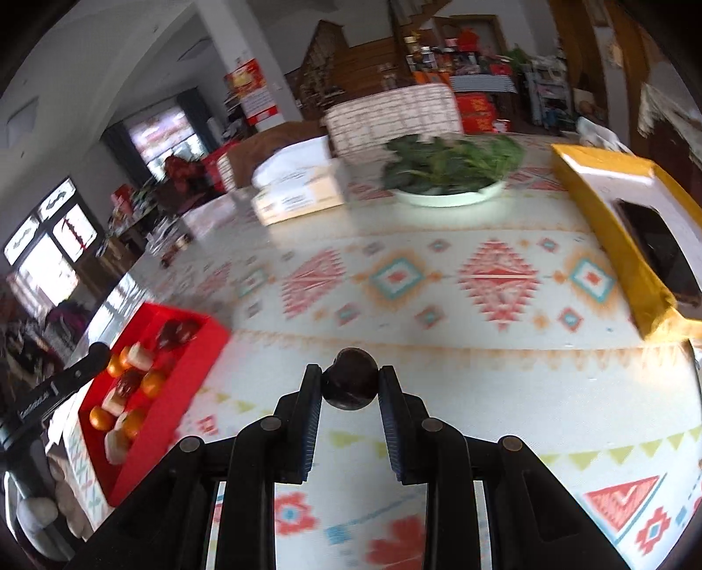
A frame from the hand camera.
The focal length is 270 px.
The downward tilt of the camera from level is 40 degrees.
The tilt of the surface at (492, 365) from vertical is 90 degrees.
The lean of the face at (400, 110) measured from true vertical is 15 degrees.
